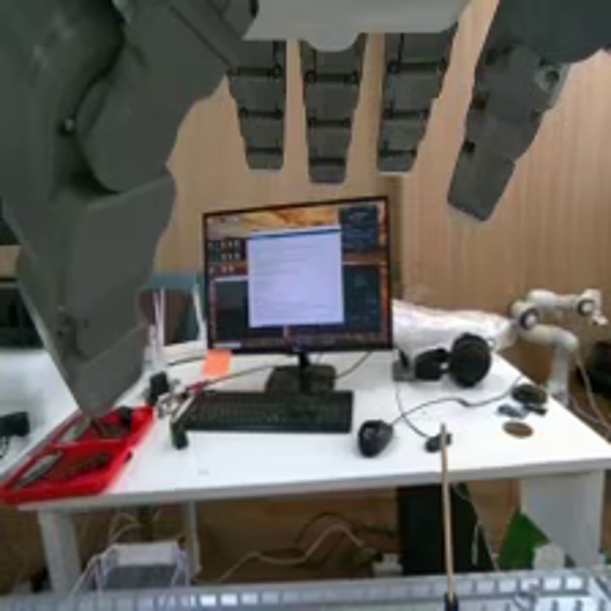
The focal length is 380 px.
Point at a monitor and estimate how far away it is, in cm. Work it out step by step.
Location: (301, 279)
Edge pixels: (207, 280), (387, 273)
Size in the image = √((387 - 207)² + (280 - 273)²) = 180 px
Physical size ≈ 51.5 cm
Distance from the camera = focal length × physical size / size in the image = 380 × 51.5 / 180 = 108.7 cm
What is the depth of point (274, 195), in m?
2.63
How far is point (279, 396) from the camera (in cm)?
99.3
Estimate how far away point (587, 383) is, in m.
2.62
